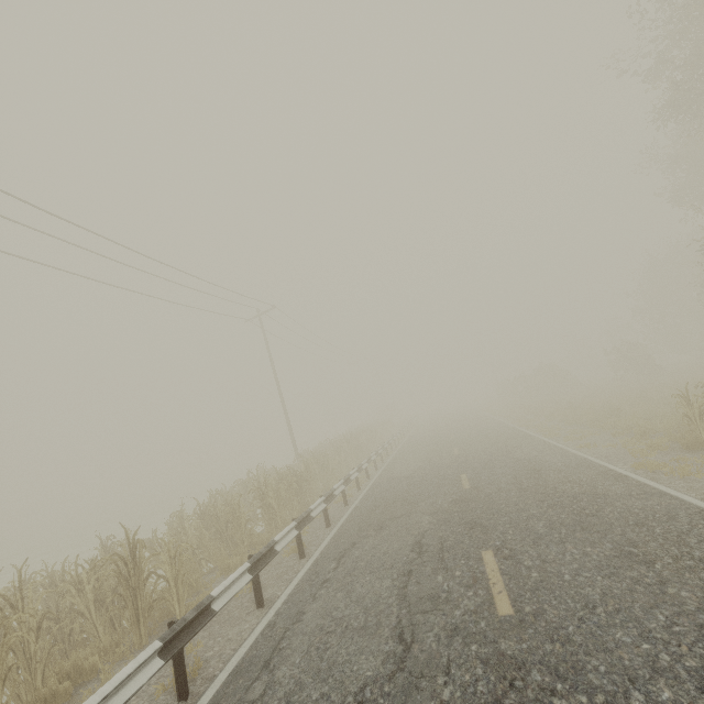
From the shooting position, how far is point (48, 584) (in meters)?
7.96

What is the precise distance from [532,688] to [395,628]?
1.77m

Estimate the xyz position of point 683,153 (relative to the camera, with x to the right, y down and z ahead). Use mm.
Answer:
(18962, -11352, 20125)

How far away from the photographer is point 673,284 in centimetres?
3219

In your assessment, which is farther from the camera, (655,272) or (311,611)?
(655,272)

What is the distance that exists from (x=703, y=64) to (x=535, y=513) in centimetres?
1907

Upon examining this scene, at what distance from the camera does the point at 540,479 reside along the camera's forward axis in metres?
9.11

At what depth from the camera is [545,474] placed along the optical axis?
9430 mm

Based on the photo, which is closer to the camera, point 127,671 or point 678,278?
point 127,671

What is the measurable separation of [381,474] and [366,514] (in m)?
5.83

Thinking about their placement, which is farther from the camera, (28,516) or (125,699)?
(28,516)

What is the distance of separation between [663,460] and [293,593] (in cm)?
957

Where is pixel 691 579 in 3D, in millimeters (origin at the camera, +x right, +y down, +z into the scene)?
(3909, 2617, 4055)

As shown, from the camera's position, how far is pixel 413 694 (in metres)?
3.36

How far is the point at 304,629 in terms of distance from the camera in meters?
5.00

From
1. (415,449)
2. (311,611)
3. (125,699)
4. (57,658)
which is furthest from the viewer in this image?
(415,449)

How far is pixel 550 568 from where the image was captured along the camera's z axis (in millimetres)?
4902

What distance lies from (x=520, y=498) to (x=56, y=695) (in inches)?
344

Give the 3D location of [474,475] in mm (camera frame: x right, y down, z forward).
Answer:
(3816, 3851, 10953)

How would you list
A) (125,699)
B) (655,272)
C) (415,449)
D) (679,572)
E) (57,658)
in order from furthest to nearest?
(655,272) → (415,449) → (57,658) → (679,572) → (125,699)

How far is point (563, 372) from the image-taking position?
34375mm

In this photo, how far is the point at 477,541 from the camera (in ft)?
20.6
